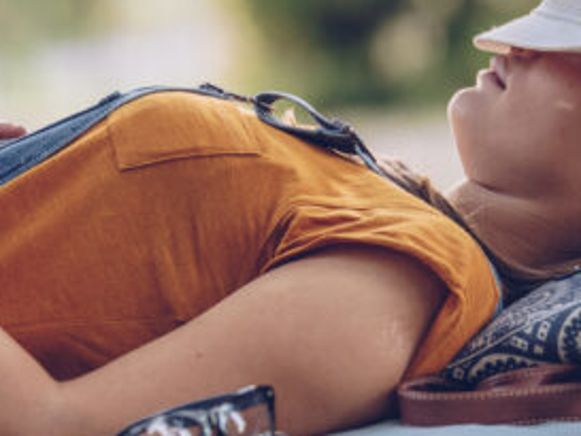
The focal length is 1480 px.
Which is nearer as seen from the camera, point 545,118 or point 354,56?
point 545,118

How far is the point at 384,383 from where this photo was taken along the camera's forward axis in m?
2.68

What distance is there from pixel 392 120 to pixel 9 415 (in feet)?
40.3

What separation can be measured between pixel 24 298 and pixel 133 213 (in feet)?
0.81

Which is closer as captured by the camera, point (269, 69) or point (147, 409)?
point (147, 409)

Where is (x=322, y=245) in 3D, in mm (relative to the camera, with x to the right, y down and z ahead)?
(53, 47, 2531)

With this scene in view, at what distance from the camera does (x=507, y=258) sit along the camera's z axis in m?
2.98

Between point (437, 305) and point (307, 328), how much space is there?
0.30m

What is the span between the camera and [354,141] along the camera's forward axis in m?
2.84

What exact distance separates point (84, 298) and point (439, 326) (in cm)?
63

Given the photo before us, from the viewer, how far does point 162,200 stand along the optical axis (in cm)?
264

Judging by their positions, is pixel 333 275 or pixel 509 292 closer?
pixel 333 275

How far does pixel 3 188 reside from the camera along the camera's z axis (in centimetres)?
268

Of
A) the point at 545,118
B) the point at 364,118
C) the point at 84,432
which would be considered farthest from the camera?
the point at 364,118

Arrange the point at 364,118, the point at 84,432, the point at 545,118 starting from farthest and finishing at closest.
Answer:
the point at 364,118 → the point at 545,118 → the point at 84,432

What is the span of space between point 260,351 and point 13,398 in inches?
16.1

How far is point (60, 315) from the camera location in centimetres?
262

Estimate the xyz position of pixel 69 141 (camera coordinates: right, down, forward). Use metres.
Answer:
(-0.41, -0.14, 2.71)

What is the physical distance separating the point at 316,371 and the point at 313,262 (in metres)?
0.18

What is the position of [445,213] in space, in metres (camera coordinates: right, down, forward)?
(0.30, -0.01, 2.96)

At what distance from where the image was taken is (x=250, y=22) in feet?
50.1

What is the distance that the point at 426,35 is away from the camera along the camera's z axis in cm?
1493

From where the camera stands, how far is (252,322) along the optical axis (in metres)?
2.43
